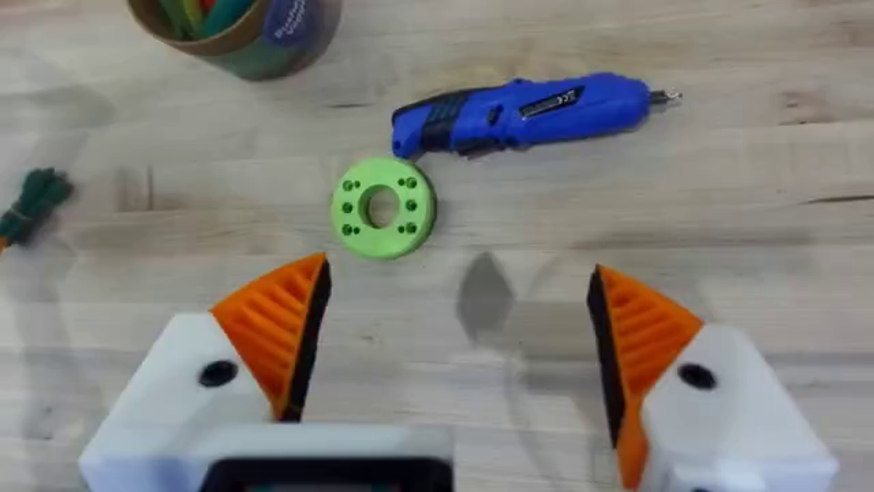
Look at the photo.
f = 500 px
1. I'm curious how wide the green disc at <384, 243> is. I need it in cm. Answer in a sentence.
The green disc at <384, 243> measures 9.1 cm across.
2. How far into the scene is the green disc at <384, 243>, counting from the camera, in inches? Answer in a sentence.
The camera sees the green disc at <384, 243> at a depth of 16.6 in.
